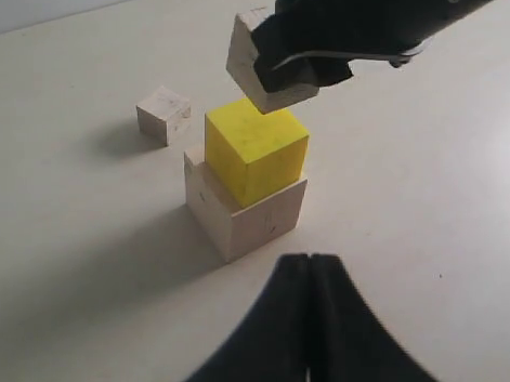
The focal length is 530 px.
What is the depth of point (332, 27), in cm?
28.6
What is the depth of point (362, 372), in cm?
7.2
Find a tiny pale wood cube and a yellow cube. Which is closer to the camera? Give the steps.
Tiny pale wood cube: at (165, 110), depth ≈ 54.9 cm
Yellow cube: at (253, 149), depth ≈ 40.4 cm
Comparison: 40.4 < 54.9
Closer to the camera: yellow cube
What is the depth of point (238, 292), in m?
0.471
